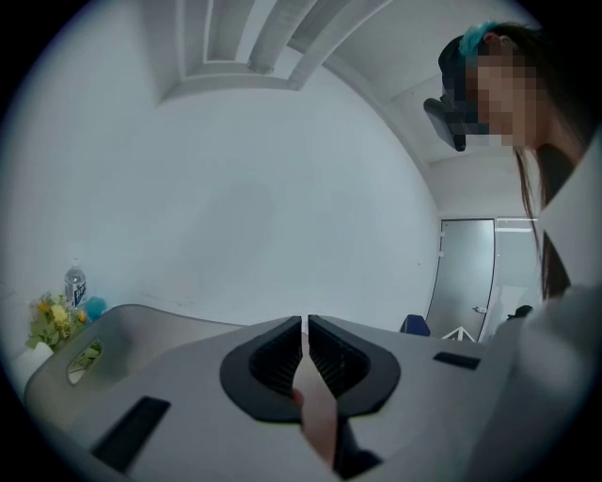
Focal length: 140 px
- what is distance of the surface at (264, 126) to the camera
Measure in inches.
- 19.8 inches
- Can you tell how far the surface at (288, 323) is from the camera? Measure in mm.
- 91 millimetres
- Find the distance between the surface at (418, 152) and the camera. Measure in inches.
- 59.7 inches
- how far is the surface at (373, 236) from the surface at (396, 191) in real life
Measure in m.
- 0.548 metres
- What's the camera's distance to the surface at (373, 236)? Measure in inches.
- 34.2 inches
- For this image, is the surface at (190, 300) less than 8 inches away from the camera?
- no
